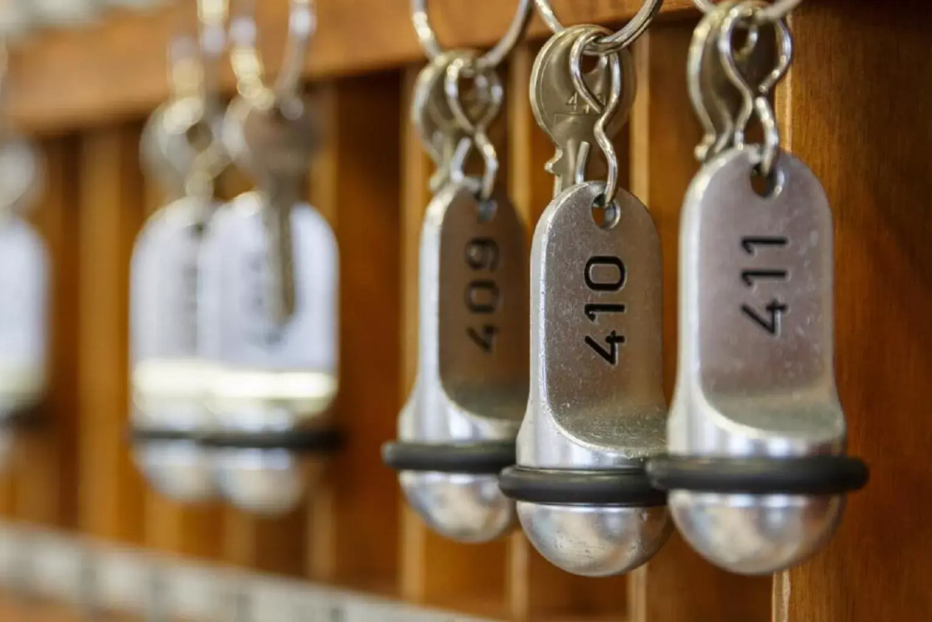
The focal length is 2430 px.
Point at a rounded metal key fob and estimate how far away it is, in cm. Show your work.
Pixel: (757, 370)
Endpoints: (753, 146), (757, 571)
Span in pixels = √((757 - 753)² + (571 - 146)²) = 425 px
Real span ≈ 8.5 cm
Depth = focal length · real span / span in pixels = 2430 · 8.5 / 425 = 48.6 cm
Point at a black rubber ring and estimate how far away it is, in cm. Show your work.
Pixel: (759, 473)
Endpoints: (648, 473), (866, 475)
Span in pixels = √((866 - 648)² + (475 - 473)²) = 218 px
Real span ≈ 4.3 cm
Depth = focal length · real span / span in pixels = 2430 · 4.3 / 218 = 47.9 cm
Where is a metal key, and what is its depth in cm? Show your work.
Pixel: (278, 182)
Endpoints: (276, 105), (283, 321)
Span in pixels = √((283 - 276)² + (321 - 105)²) = 216 px
Real span ≈ 5.8 cm
Depth = focal length · real span / span in pixels = 2430 · 5.8 / 216 = 65.2 cm
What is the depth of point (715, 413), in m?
0.482
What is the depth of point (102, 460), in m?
0.819
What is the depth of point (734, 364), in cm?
48.7
